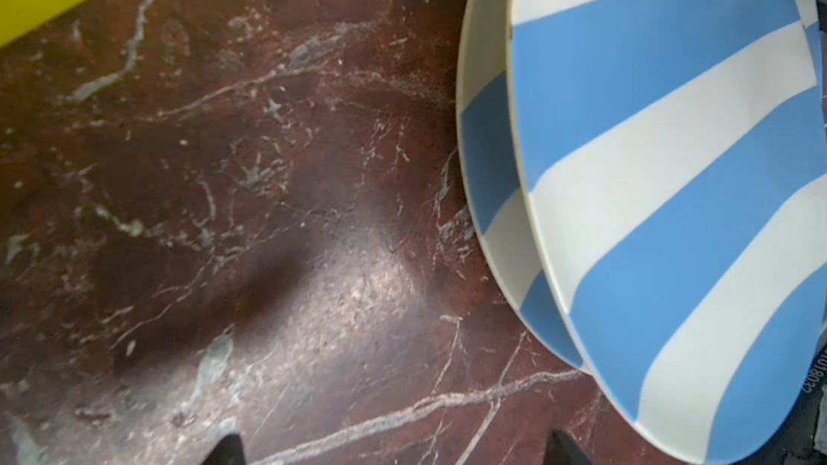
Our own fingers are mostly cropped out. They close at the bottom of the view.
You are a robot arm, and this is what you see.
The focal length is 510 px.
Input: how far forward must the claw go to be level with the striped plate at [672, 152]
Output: 3.9 in.
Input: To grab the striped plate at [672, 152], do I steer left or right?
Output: Right.
